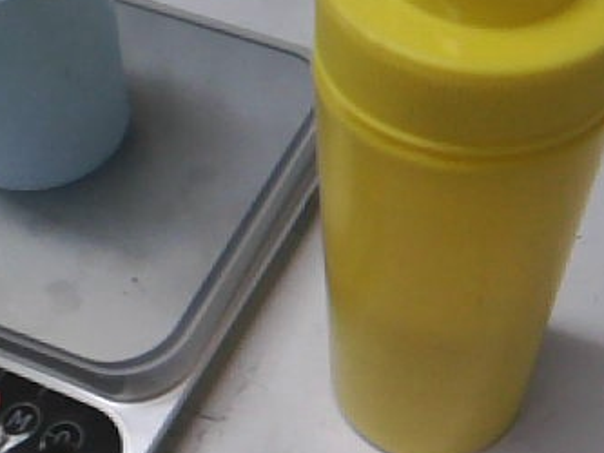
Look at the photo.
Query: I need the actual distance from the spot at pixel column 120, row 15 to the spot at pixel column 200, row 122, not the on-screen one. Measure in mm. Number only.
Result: 65
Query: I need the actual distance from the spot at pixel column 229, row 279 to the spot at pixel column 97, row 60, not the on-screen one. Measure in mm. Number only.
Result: 76
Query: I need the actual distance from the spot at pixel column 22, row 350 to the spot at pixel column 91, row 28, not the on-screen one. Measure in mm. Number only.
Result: 97
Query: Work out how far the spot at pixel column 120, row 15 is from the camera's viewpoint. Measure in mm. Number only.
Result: 353
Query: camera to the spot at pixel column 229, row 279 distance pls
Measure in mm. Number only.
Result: 282
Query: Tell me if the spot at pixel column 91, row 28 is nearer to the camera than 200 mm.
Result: No.
